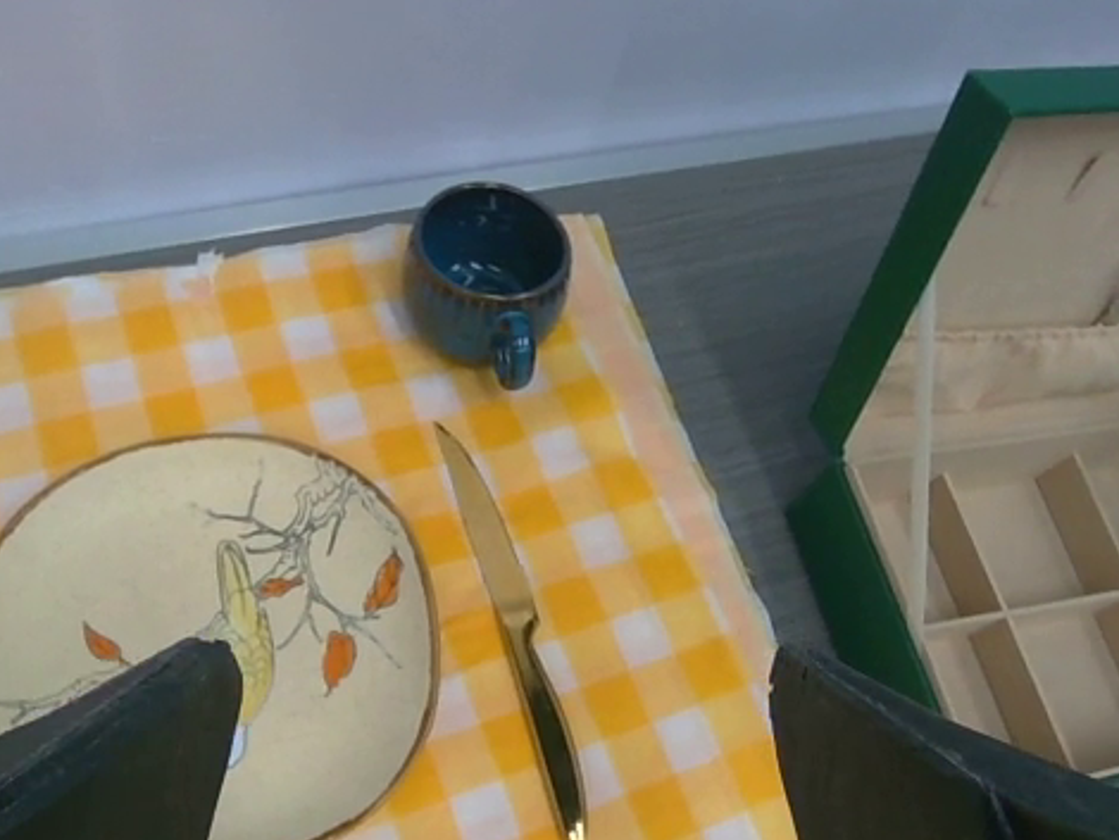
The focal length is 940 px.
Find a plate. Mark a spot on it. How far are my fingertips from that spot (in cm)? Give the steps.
Where the fingertips would meet: at (500, 664), depth ≈ 14.9 cm
Plate: at (115, 593), depth ≈ 40.7 cm
Ahead = object depth − fingertip depth = 40.7 − 14.9 = 25.8 cm
Right of the fingertips ≈ -17.4 cm
Down from the fingertips ≈ 0.1 cm
Straight-line distance = √(ahead² + right² + down²) = √(25.8² + (-17.4)² + 0.1²) = 31.1 cm
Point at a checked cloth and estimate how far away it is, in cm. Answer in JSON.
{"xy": [663, 760], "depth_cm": 42.3}
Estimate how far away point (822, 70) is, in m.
0.60
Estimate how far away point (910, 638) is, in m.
0.41
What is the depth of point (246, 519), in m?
0.43
